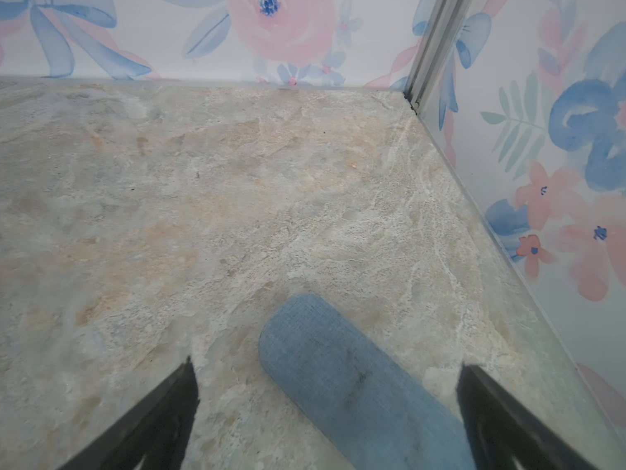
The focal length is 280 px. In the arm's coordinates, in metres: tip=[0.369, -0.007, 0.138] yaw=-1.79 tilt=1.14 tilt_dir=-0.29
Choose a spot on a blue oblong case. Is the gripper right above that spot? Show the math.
Blue oblong case: pixel (353, 382)
Going straight down, the gripper lands at: (301, 415)
Gap right in the image ≈ 0.031 m
Gap up in the image ≈ 0.015 m
Image right, in the arm's axes = (cos(yaw), sin(yaw)) = (cos(-1.79), sin(-1.79)) = (-0.217, -0.976)
Image up, in the arm's axes = (-sin(yaw), cos(yaw)) = (0.976, -0.217)
Move = gap right · image right + gap up · image up = 0.031 · (-0.217, -0.976) + 0.015 · (0.976, -0.217) = (0.008, -0.034) m
New position = tip + move = (0.369, -0.007) + (0.008, -0.034) = (0.377, -0.041) m
Distance to move = √(0.008² + (-0.034)²) = 0.035 m
Lined up (within 0.02 m)? 0.035 ≥ 0.02, so no
